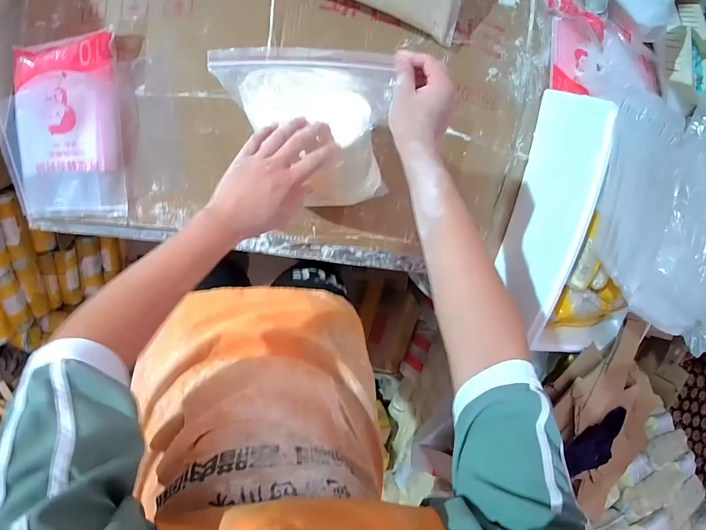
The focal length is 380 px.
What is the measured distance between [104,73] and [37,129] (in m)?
0.161

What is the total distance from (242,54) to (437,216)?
28.1 cm

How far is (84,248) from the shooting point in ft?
3.438

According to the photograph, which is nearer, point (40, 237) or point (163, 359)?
point (163, 359)

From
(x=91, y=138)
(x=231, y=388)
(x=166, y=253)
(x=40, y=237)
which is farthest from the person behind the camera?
(x=40, y=237)

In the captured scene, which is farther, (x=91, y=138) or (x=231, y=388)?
(x=91, y=138)

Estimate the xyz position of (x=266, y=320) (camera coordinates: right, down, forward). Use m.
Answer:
(-0.125, 0.081, 0.542)

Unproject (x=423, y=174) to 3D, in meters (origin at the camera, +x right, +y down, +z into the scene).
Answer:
(0.078, -0.094, 0.397)

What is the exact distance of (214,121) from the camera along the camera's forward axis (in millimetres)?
554

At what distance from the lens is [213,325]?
0.509 metres

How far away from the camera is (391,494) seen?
4.450 feet

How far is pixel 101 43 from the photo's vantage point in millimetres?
422

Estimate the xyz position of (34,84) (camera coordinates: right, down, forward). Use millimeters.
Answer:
(-477, -307, 401)

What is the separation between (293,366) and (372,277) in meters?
0.602

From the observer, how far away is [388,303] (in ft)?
3.493

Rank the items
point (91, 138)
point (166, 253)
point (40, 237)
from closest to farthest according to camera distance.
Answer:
point (166, 253) < point (91, 138) < point (40, 237)

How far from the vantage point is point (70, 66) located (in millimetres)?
410

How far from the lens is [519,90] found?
2.030 feet

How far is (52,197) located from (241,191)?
430 mm

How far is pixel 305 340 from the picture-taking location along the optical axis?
0.542 metres

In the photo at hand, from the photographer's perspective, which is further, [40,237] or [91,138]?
[40,237]

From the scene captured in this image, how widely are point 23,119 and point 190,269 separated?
45.5 cm

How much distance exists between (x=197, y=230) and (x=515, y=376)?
35.0cm
